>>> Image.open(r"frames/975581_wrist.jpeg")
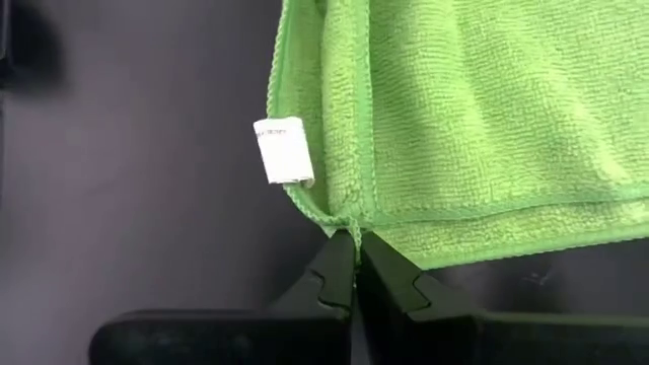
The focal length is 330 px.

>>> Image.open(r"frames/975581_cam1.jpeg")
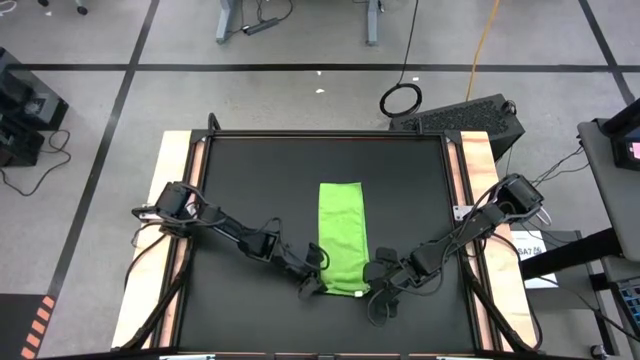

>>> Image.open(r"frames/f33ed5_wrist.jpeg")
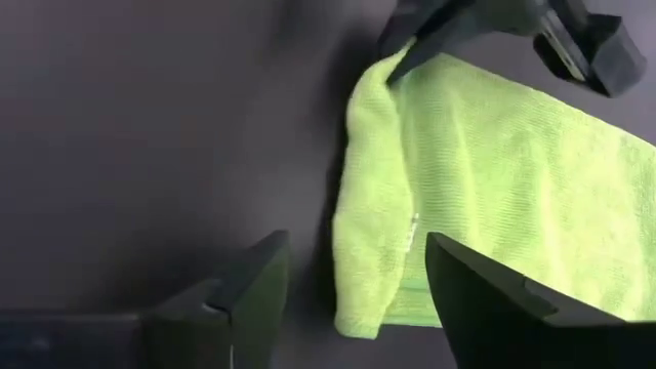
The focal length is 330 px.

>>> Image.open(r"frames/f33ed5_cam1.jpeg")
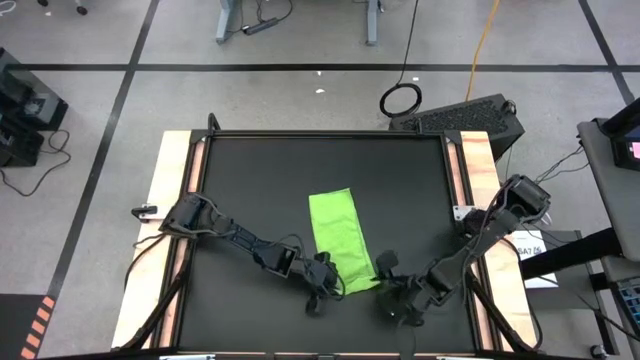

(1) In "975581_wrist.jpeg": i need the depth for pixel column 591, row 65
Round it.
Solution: Around 12 centimetres.
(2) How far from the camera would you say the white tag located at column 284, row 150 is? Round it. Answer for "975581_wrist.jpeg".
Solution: Around 11 centimetres.
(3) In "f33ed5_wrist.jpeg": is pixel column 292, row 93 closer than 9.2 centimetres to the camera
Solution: No.
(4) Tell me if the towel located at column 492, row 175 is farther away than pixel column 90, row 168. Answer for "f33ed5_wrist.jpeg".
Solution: Yes.
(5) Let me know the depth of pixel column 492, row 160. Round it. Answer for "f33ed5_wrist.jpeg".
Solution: Around 19 centimetres.
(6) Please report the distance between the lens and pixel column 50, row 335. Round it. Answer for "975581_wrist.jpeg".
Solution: Around 16 centimetres.
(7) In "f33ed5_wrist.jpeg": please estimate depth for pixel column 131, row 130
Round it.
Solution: Around 15 centimetres.
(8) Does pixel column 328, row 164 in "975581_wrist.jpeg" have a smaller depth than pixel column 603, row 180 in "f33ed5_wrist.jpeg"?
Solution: Yes.
